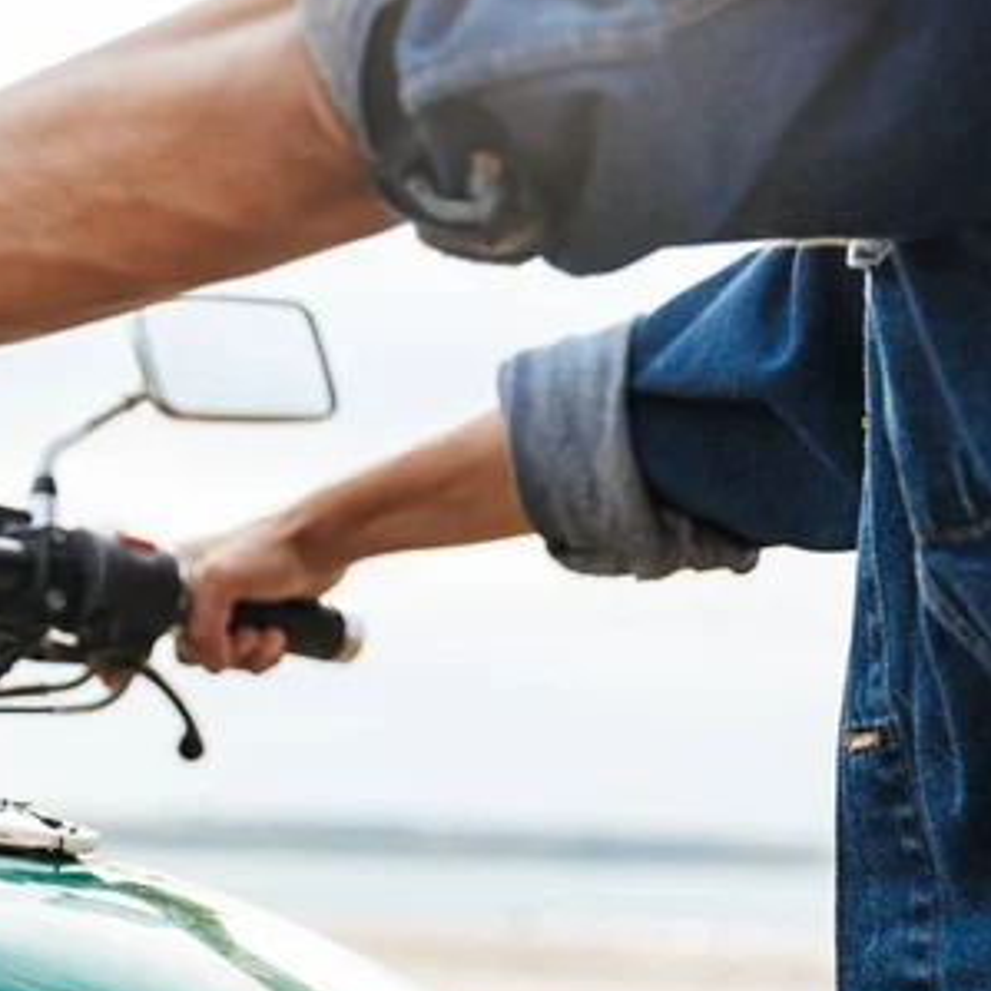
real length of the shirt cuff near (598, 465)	0.13 m
